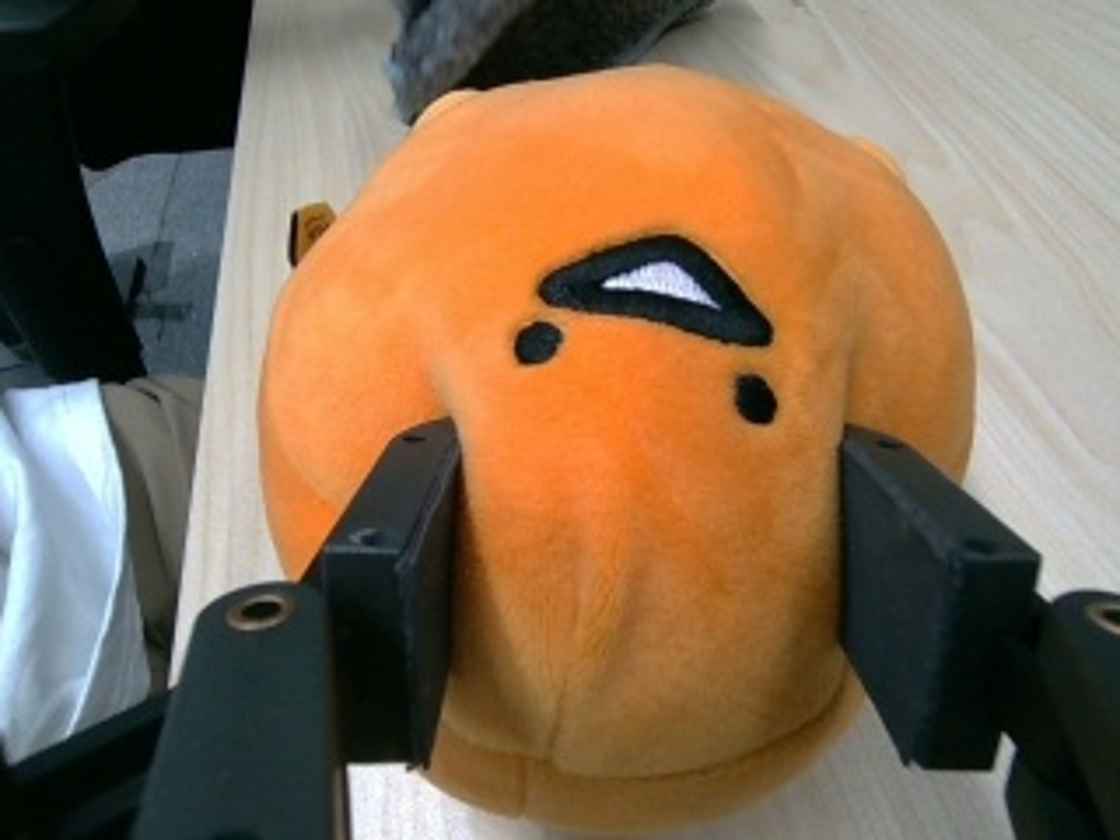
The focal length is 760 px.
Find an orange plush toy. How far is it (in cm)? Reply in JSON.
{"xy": [624, 274], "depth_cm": 8.5}
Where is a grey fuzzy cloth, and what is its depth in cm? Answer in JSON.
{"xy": [481, 43], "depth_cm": 27.1}
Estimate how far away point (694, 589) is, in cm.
7.9
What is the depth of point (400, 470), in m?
0.079
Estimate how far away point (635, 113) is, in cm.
9.6
